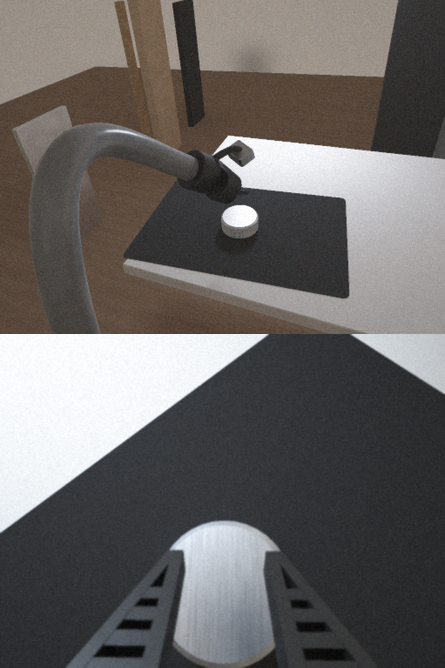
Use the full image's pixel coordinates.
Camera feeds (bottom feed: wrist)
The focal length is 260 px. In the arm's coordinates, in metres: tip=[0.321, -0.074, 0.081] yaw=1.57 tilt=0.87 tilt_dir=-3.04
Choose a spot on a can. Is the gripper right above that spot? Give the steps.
Can: pixel (224, 595)
Where the gripper would land, going straight down: (239, 574)
Error right in the picture ≈ -0.009 m
Error up in the picture ≈ -0.012 m
Picture right, in the arm's axes = (cos(yaw), sin(yaw)) = (cos(1.57), sin(1.57)) = (0.001, 1.000)
Picture up, in the arm's axes = (-sin(yaw), cos(yaw)) = (-1.000, 0.001)
Move = error right × picture right + error up × picture up = -0.009 × (0.001, 1.000) + (-0.012) × (-1.000, 0.001) = (0.012, -0.009) m
New position = tip + move = (0.321, -0.074) + (0.012, -0.009) = (0.333, -0.083) m
Length of the move = √(0.012² + (-0.009)²) = 0.015 m
Lined up (within 0.02 m)? 0.015 < 0.02, so yes
